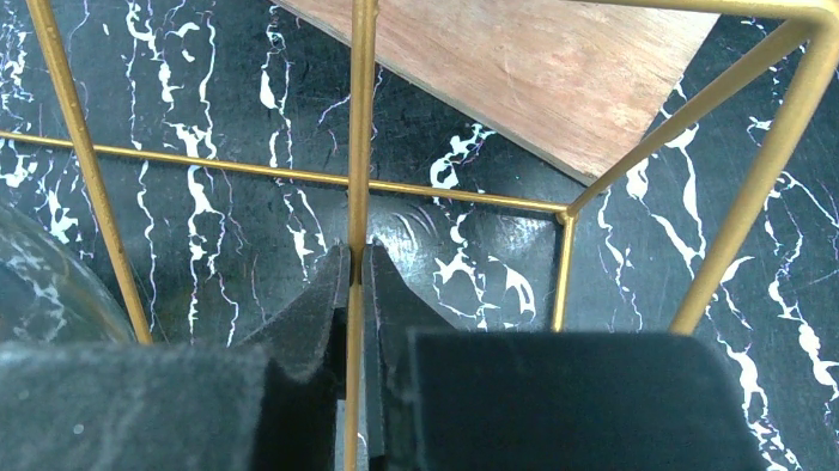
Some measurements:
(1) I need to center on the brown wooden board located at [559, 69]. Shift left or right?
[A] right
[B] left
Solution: A
